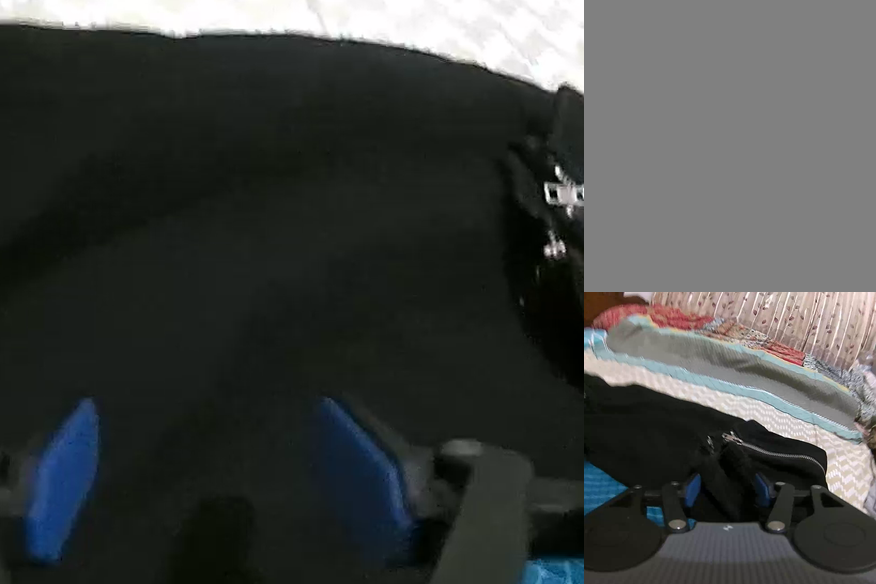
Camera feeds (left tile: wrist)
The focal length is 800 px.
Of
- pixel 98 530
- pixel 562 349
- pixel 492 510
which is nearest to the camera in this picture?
pixel 492 510

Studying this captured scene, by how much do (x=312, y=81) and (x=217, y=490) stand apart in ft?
0.532

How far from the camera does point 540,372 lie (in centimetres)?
28.5

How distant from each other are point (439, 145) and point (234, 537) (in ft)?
0.591

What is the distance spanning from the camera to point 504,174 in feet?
1.074

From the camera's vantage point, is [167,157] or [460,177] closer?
[167,157]

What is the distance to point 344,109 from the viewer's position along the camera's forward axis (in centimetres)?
30.3

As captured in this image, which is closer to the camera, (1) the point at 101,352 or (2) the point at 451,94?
(1) the point at 101,352

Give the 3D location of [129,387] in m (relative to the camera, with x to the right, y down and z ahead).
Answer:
(-0.045, 0.027, 0.221)

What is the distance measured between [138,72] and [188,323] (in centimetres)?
9.0

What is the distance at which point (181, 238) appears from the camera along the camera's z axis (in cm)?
25.1

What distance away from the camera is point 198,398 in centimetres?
22.9

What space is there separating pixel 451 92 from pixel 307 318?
141 mm

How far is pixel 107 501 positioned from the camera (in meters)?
0.204

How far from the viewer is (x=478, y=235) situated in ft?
0.998

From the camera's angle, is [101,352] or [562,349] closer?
[101,352]

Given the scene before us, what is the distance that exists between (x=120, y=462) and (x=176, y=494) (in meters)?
0.018

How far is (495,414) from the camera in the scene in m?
0.267

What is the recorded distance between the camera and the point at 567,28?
0.476 m

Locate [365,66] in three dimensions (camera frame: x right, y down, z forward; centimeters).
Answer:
(3.1, -9.2, 32.1)

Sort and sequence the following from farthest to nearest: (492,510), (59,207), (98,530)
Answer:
1. (59,207)
2. (98,530)
3. (492,510)

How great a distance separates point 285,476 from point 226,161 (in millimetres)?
108

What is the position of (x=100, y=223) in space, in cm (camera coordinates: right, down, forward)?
(-5.8, -2.1, 23.9)
